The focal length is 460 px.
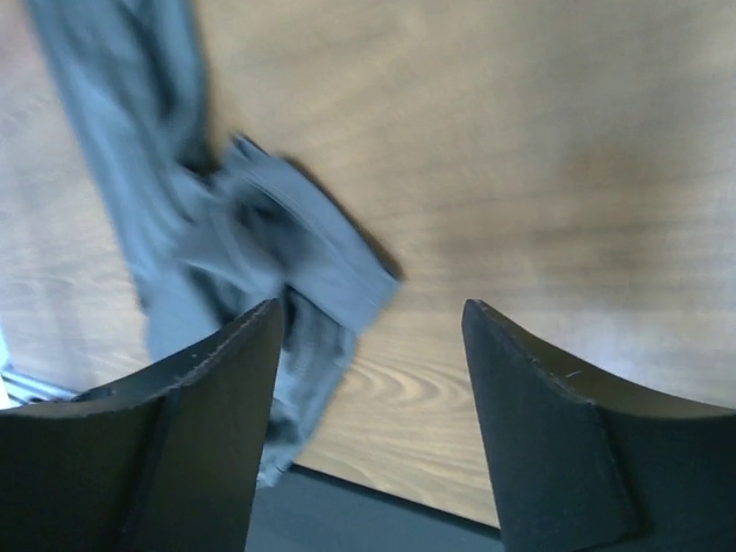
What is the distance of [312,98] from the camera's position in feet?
0.776

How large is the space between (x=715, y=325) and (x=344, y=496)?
0.832ft

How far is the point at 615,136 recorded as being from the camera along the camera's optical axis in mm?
169

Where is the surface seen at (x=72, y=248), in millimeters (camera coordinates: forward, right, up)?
(502, -333, 32)

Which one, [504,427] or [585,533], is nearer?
[585,533]

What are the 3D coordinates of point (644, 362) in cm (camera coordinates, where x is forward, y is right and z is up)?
(18.4, 11.7, -3.6)

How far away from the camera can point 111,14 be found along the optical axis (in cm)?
28.2

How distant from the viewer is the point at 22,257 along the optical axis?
2.021 ft

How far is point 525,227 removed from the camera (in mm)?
200

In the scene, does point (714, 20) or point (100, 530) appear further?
point (714, 20)

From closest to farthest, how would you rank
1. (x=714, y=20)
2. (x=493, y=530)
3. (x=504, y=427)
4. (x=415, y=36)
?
1. (x=504, y=427)
2. (x=714, y=20)
3. (x=415, y=36)
4. (x=493, y=530)

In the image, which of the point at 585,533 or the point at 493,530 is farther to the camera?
the point at 493,530

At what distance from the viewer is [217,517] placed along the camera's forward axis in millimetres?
100

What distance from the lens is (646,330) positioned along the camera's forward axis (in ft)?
0.594

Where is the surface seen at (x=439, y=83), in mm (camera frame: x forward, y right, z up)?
(194, 32, 86)

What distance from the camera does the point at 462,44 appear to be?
0.599 feet

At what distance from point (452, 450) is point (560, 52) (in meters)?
0.206

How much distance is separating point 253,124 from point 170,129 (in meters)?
0.062

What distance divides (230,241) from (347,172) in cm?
7.3

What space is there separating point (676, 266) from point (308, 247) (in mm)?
173

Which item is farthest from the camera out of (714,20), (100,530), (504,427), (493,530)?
(493,530)

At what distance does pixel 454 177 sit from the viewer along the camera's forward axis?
20.8cm

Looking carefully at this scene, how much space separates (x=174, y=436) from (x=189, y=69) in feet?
0.872
